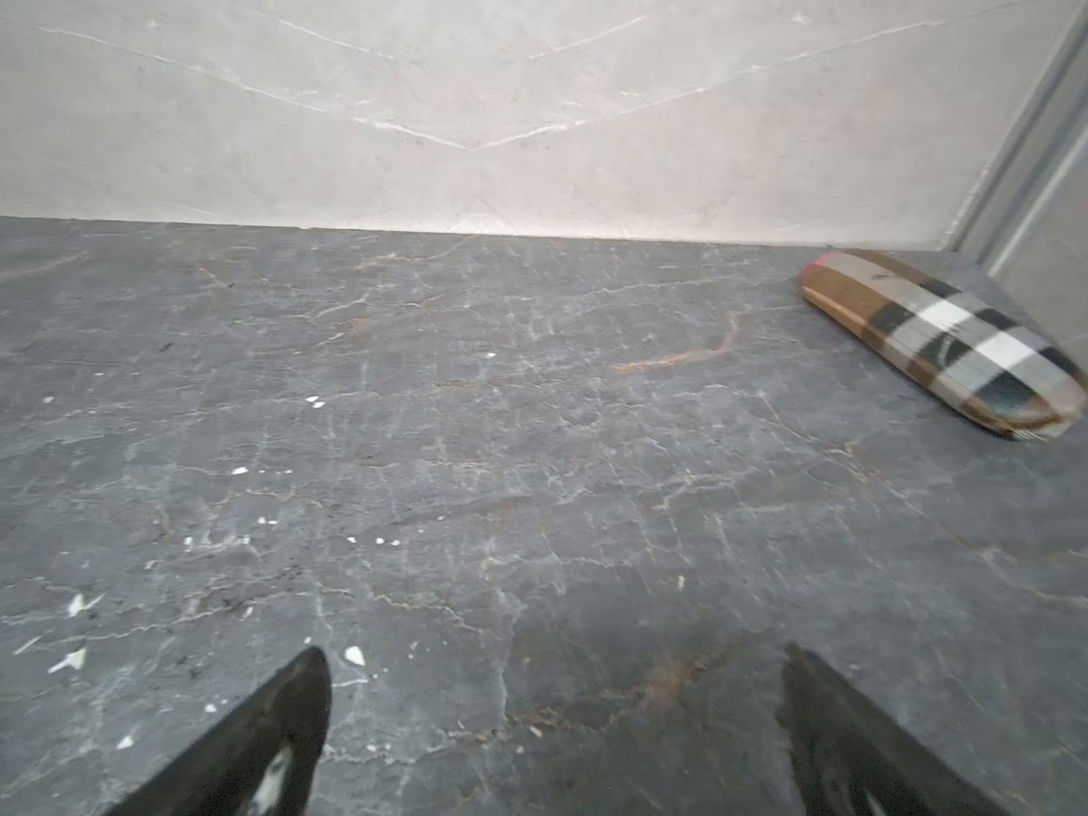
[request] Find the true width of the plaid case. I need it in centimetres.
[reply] 5.8
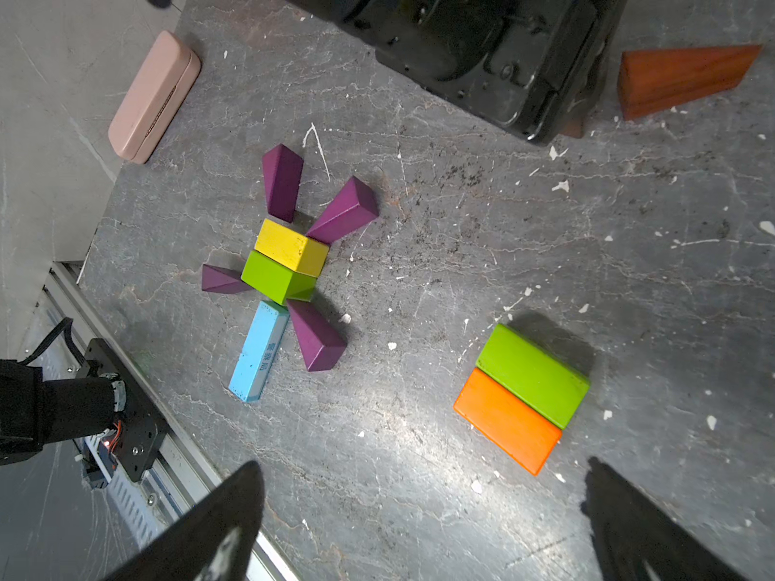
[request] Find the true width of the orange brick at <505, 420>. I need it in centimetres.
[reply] 2.9
